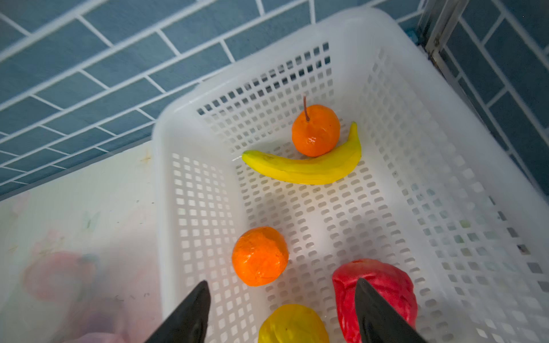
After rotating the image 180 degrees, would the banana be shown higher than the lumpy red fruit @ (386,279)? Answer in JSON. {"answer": "no"}
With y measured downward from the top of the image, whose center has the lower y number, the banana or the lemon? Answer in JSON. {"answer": "the banana"}
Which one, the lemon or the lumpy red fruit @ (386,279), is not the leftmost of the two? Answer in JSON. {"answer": "the lumpy red fruit"}
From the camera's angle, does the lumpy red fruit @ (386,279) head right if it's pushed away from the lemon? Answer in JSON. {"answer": "yes"}
